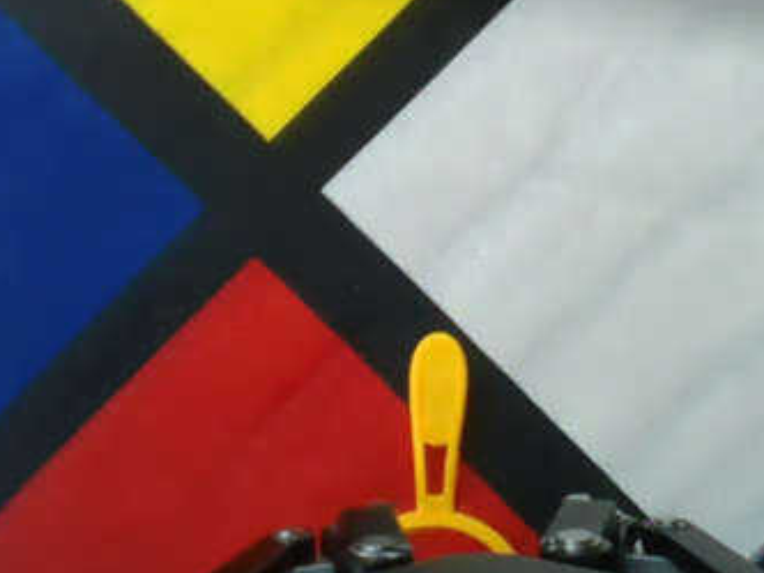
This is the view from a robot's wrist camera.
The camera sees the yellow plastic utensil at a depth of 30 cm.
